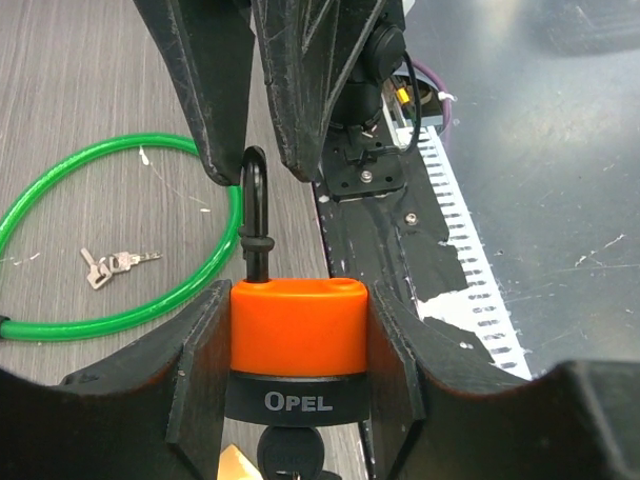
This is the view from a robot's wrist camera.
Input: depth check: pixel (x=148, y=65) beyond pixel (x=302, y=386)? (yes/no)
Output: yes
Input: Can you measure pixel (x=302, y=386) to pixel (x=494, y=353)?
Output: 25 cm
Input: Work out how far pixel (x=116, y=163) is from pixel (x=223, y=90).
Output: 32 cm
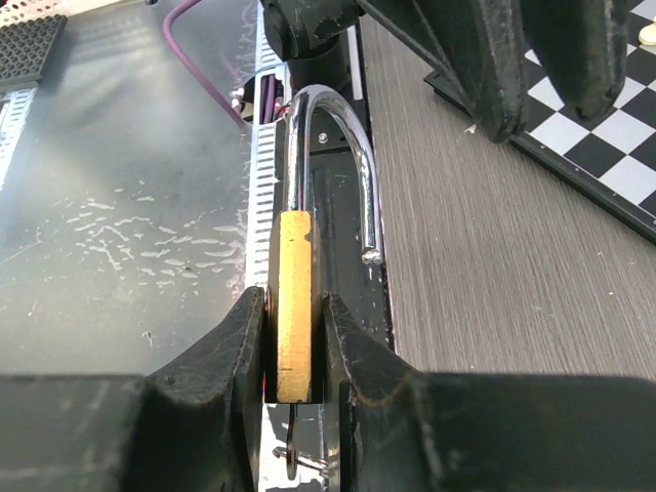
Input: depth check: pixel (x=333, y=340) beyond pixel (x=224, y=128)? (yes/no)
Output: no
Input: Can you measure pixel (x=135, y=275) to pixel (x=390, y=291)?
Output: 25 cm
Input: Work out how far pixel (x=448, y=285) is from pixel (x=224, y=128).
Output: 31 cm
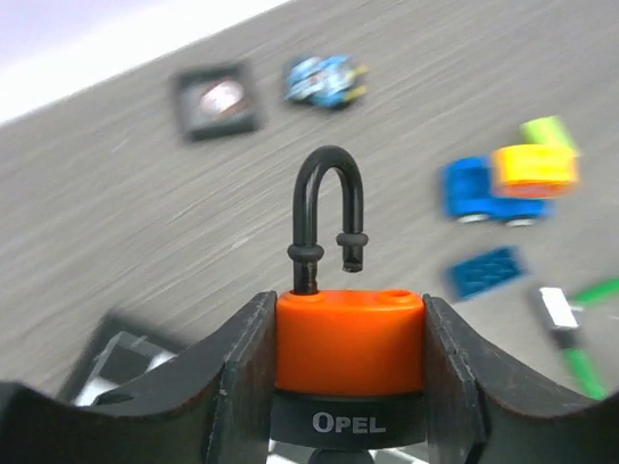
Input: depth check: pixel (x=523, y=29) beyond pixel (x=180, y=195)? (yes/no)
Output: yes
Input: Can you measure pixel (x=196, y=328) to pixel (x=523, y=29)?
Output: 48 cm
Input: Work out how far pixel (x=615, y=293) is from pixel (x=27, y=237).
Output: 52 cm
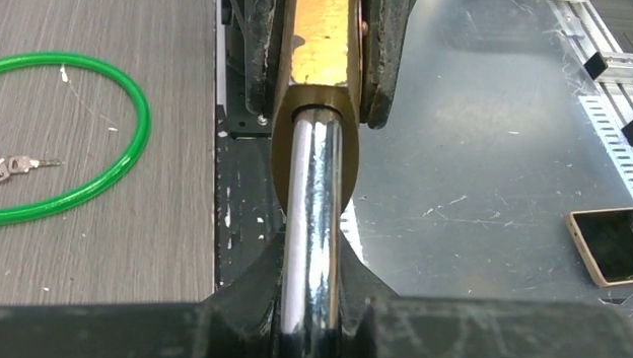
Input: depth check: pixel (x=435, y=249) beyond pixel (x=57, y=15)? (yes/no)
Output: no
Input: Can you measure pixel (x=238, y=199) to pixel (x=526, y=204)?
Output: 30 cm
Input: Work out how far pixel (x=205, y=173) is from pixel (x=57, y=15).
Output: 26 cm
